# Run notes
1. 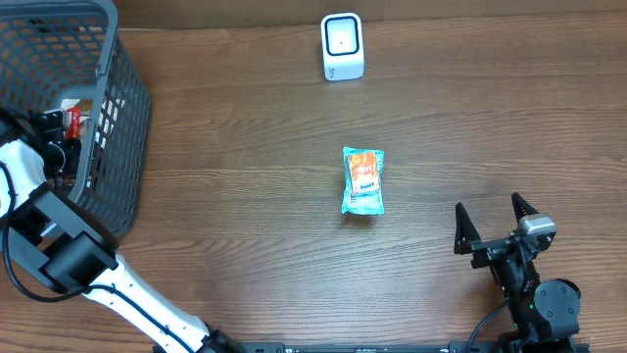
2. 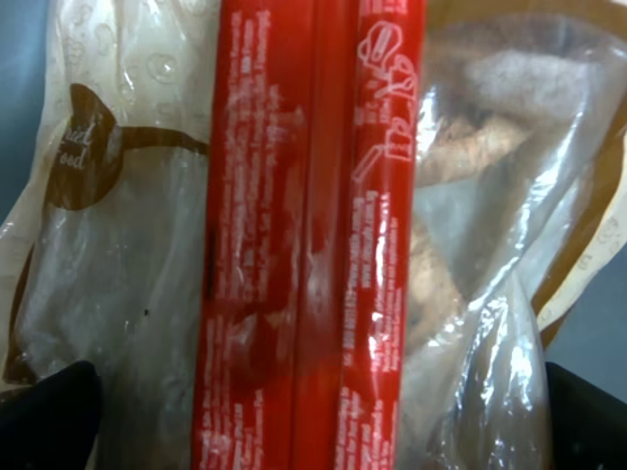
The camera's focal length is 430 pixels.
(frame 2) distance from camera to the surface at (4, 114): 3.5 inches
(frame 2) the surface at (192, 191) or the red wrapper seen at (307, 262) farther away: the surface at (192, 191)
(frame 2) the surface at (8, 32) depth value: 3.5 inches
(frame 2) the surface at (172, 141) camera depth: 3.2 inches
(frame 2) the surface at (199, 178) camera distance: 3.1 inches
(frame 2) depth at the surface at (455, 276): 3.0 inches
